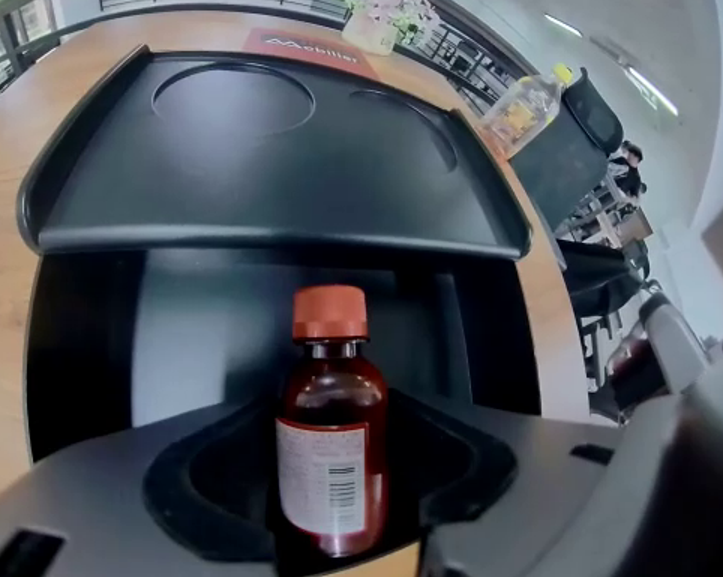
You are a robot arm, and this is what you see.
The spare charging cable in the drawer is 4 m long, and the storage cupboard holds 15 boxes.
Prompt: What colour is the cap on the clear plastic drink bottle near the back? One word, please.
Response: Yellow

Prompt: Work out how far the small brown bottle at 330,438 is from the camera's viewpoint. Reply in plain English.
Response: In this image, the depth of the small brown bottle at 330,438 is roughly 0.069 m.

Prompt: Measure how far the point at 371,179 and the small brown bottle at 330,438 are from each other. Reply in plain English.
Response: The 3D distance between the point at 371,179 and the small brown bottle at 330,438 comes to 0.106 m.

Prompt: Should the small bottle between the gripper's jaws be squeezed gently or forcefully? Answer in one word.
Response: Gently

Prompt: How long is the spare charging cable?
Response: 4 m long

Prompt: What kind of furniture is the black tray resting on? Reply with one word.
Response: Table

